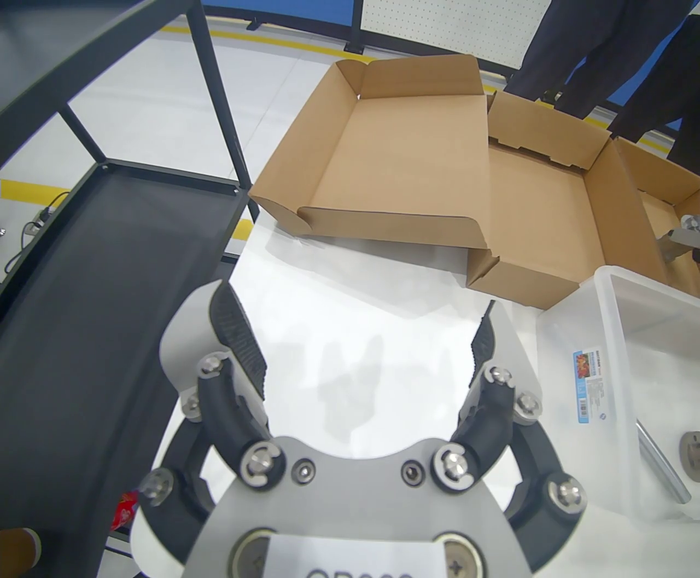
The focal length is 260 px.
From the camera, how far is the white table @ x=328, y=274?
Approximately 0.301 meters.
Work out how far the spot at pixel x=156, y=180 is from the camera's viewpoint.
Approximately 0.535 meters.
How much larger is the depth of the spot at pixel x=246, y=92 than that of the spot at pixel x=397, y=232?
Approximately 1.115 meters.
Would the spot at pixel x=304, y=197 be more than 0.1 meters from the camera in this shot?
Yes.
Looking at this photo, what's the depth of the spot at pixel x=276, y=152?
Approximately 0.290 meters.
Give me the range from the camera to the spot at pixel x=115, y=312.
Approximately 0.427 meters.
Give an estimate of the distance between the spot at pixel x=156, y=180 and the white table @ x=328, y=274.
Approximately 0.495 meters.
Estimate how far from the lens the spot at pixel x=309, y=261 is.
Approximately 0.306 meters.
